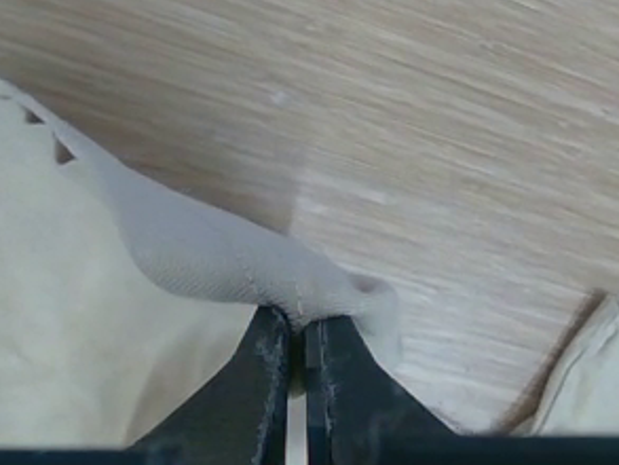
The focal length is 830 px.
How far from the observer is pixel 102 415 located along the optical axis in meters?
0.345

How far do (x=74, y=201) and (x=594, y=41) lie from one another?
242 millimetres

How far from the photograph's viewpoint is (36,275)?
0.335 metres

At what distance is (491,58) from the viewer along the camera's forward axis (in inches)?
14.48

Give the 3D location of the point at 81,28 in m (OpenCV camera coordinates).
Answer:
(-0.091, -0.082, 0.331)

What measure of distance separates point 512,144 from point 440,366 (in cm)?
10.5

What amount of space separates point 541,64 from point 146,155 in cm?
18.1

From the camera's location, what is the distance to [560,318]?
38.6 cm

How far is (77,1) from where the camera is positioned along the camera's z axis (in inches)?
12.96

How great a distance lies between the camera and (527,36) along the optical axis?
0.370 m

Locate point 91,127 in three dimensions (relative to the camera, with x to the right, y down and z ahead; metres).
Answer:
(-0.088, -0.042, 0.335)

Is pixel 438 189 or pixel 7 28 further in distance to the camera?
pixel 438 189

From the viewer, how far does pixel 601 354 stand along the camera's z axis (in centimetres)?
39.0

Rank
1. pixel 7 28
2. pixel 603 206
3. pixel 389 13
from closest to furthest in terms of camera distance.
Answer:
pixel 7 28 → pixel 389 13 → pixel 603 206

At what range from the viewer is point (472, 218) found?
373mm

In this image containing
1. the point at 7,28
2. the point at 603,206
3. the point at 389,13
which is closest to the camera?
the point at 7,28

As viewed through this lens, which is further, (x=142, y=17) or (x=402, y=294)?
(x=402, y=294)

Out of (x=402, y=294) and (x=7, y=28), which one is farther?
(x=402, y=294)

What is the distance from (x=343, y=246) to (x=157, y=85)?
0.340 ft

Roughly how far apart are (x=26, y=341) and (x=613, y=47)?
28.9 centimetres

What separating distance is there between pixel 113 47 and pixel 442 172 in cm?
15.0

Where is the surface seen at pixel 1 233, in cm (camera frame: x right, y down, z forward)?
(-12.3, 0.0, 33.2)

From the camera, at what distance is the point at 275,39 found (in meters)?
0.347
